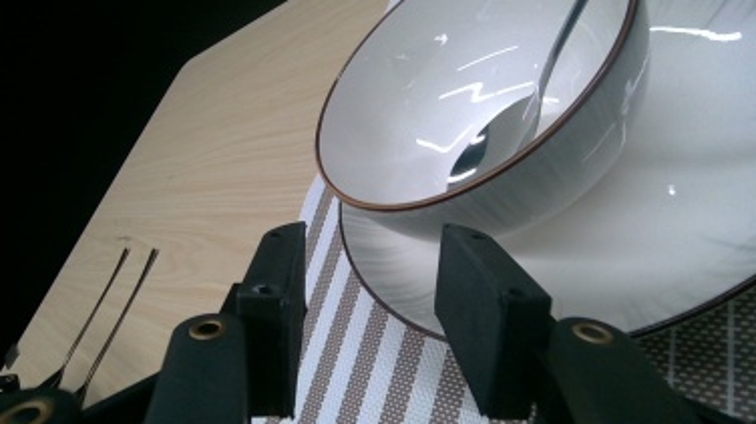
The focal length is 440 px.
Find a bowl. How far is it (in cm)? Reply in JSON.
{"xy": [447, 61], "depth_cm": 18.6}
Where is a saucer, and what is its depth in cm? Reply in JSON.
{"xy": [642, 256], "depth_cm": 13.9}
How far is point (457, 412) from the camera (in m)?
0.16
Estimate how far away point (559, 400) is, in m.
0.06
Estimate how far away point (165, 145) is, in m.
0.58
